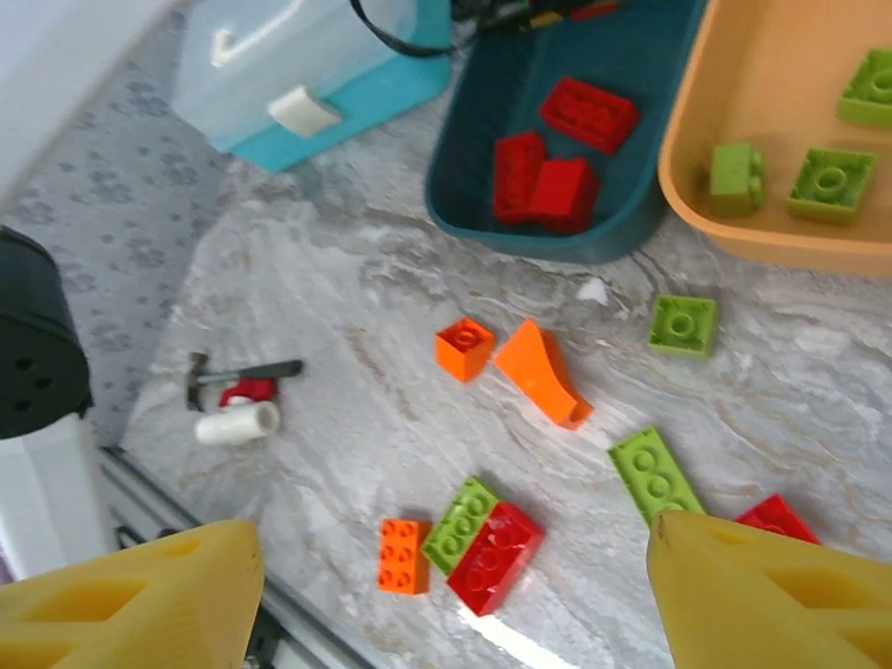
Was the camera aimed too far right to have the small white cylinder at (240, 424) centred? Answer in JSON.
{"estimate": "yes"}
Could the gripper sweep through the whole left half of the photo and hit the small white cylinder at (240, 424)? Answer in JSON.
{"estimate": "yes"}
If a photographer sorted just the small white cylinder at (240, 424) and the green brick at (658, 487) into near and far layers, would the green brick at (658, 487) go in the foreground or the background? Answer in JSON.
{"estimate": "the foreground"}
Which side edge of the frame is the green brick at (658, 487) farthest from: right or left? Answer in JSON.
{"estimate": "left"}
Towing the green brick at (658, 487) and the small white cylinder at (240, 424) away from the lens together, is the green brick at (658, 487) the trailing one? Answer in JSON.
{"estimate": "yes"}
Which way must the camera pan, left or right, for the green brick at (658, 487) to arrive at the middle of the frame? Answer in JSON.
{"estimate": "right"}
